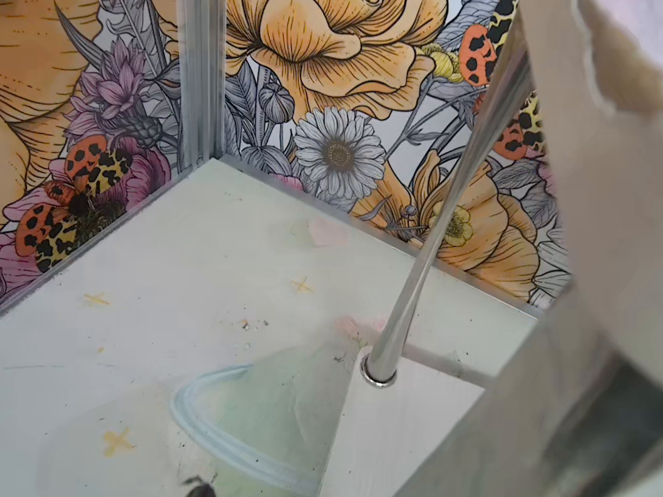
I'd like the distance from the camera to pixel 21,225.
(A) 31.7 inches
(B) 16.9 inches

(B)

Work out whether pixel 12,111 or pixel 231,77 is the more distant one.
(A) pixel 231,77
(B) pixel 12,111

(A)

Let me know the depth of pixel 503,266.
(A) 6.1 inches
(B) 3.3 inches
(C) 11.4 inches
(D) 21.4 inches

(D)

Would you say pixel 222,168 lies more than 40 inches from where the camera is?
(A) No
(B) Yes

(A)

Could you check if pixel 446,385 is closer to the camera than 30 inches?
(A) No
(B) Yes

(B)

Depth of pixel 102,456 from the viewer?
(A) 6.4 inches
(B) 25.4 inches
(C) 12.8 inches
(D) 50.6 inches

(C)

